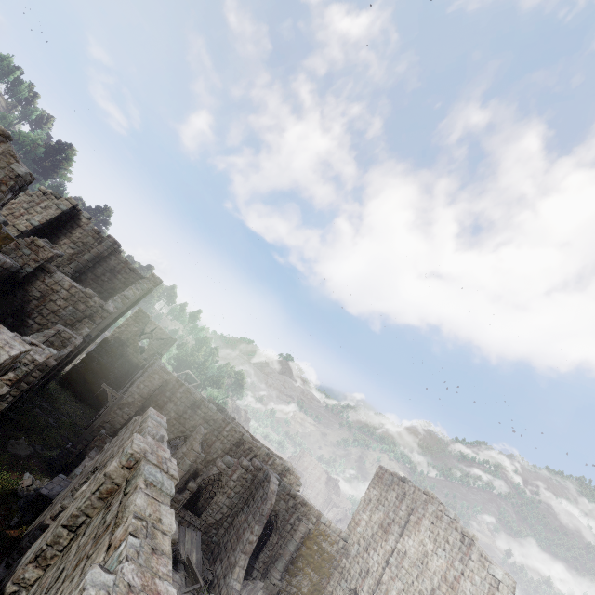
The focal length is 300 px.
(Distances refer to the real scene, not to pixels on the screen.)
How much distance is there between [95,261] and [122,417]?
47.1 feet

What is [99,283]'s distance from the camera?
27.2 metres

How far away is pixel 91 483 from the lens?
6637 millimetres

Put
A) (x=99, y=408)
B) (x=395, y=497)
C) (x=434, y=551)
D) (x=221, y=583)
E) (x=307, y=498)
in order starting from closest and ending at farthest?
(x=221, y=583)
(x=434, y=551)
(x=395, y=497)
(x=99, y=408)
(x=307, y=498)

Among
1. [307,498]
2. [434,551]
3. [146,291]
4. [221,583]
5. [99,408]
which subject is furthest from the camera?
[307,498]

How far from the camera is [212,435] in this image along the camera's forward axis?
78.8 ft

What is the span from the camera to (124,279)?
28094mm

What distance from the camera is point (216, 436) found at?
79.3 feet

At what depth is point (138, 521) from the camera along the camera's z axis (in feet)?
13.9

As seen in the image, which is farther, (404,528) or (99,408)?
(99,408)

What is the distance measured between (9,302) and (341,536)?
27953mm

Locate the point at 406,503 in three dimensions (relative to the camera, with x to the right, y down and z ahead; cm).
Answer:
(836, 1576, 2277)

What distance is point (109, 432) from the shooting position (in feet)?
68.0

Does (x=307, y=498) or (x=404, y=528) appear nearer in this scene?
(x=404, y=528)

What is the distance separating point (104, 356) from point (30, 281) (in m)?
17.8

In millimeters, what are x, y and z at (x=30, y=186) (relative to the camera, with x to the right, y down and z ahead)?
(-55759, -23176, 62062)

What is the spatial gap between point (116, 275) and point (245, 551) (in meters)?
24.3

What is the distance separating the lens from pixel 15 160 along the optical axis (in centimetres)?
1775

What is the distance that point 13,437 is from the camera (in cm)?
1614

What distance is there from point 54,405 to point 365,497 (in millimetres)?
26627

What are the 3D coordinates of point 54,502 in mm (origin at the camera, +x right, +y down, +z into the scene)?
(-9564, 8064, 11703)

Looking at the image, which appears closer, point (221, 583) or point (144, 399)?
point (221, 583)

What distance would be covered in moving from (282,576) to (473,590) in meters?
12.1
